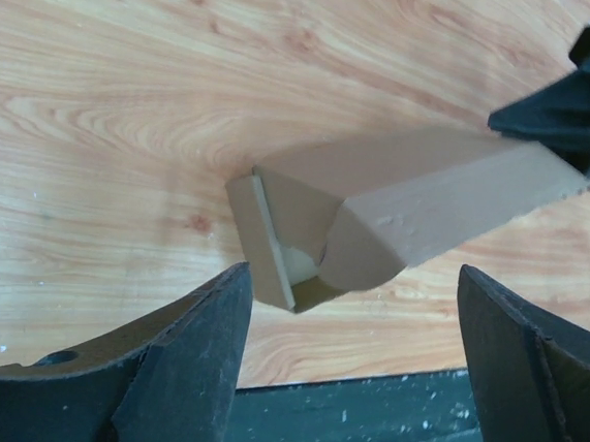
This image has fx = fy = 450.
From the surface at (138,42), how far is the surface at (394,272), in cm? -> Straight line: 23.1 cm.
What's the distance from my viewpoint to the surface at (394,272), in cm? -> Somewhere near 19.0 cm.
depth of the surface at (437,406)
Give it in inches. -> The depth is 16.7 in.
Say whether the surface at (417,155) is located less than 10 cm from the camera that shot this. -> No.
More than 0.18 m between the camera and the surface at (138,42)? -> Yes.
